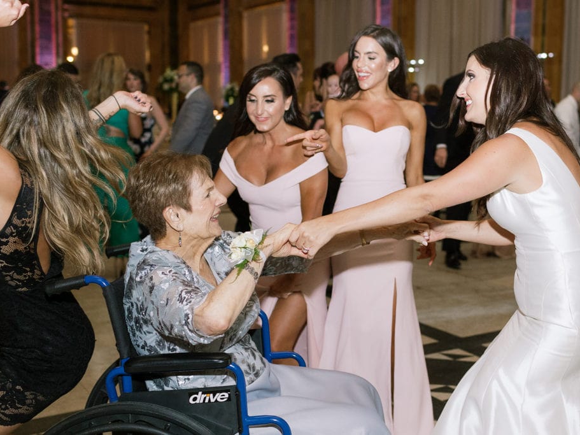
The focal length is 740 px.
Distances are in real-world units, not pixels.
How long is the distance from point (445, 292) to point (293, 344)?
247cm

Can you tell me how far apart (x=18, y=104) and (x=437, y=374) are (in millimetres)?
2443

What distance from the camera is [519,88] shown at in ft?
6.17

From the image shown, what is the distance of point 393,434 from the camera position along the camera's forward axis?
299cm

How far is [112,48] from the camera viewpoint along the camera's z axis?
20.7m

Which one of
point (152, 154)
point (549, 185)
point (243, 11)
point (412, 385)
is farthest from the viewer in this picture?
point (243, 11)

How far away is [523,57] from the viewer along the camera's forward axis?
1883 mm

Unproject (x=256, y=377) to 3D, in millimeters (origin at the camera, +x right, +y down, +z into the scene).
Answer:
(-94, 446, 2067)

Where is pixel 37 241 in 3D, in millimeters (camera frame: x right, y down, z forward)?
(-658, 63, 1947)

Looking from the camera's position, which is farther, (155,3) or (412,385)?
(155,3)

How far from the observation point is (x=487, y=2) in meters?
12.1

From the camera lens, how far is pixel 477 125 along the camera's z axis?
216 centimetres

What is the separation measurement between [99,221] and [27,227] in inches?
14.1

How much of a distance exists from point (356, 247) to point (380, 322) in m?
0.53

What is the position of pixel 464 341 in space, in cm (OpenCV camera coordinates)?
(98, 69, 417)

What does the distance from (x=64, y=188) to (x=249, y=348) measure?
2.21 ft

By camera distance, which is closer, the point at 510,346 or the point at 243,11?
the point at 510,346

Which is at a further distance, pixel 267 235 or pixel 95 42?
pixel 95 42

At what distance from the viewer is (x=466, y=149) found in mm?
5585

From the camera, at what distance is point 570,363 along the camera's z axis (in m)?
1.81

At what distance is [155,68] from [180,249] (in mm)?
19687

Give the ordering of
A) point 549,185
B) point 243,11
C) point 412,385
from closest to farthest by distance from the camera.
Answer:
point 549,185 → point 412,385 → point 243,11

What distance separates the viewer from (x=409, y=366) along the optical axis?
3016 millimetres
